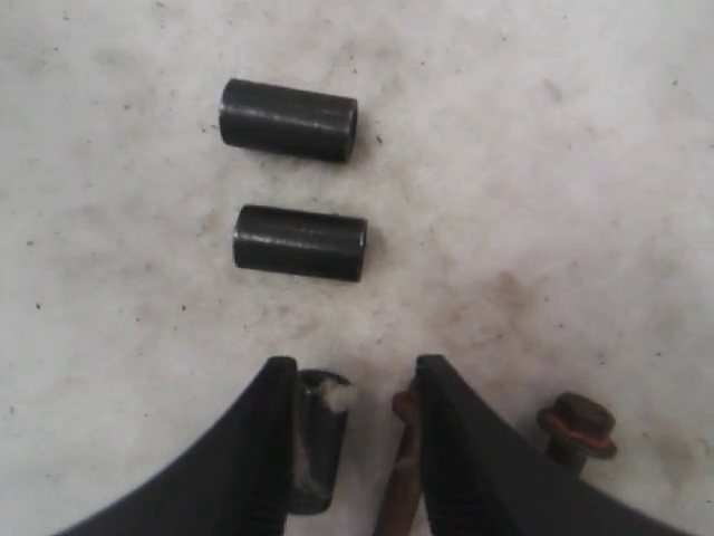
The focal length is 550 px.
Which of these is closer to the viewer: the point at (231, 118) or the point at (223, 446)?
the point at (223, 446)
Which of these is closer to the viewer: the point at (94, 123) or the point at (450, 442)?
the point at (450, 442)
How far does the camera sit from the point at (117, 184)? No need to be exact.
157 mm
